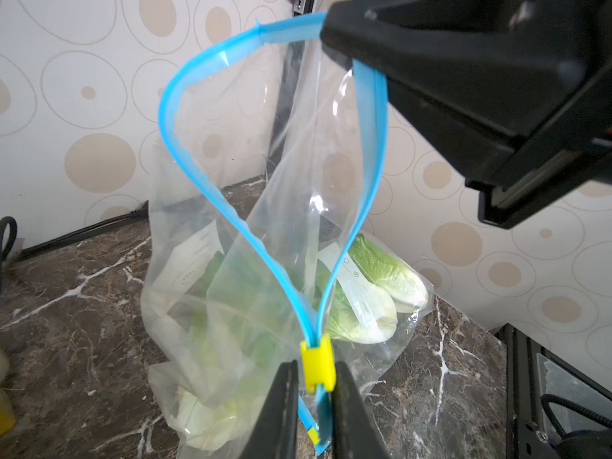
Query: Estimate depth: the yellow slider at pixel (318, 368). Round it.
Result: 3 in.
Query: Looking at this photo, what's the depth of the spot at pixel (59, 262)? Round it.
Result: 16 in.
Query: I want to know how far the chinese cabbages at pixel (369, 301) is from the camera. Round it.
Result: 16 in.
